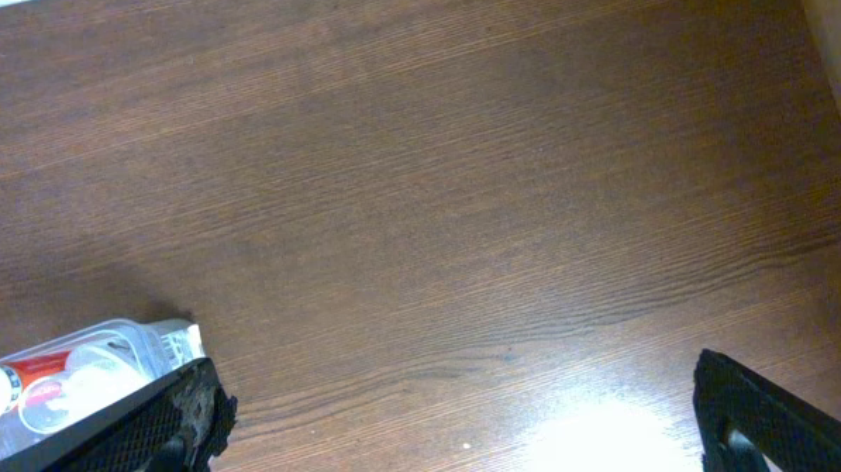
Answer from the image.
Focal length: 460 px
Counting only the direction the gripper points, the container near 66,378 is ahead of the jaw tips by 5.3 inches.
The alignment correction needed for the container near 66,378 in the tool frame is 8.9 inches left and 5.1 inches down.
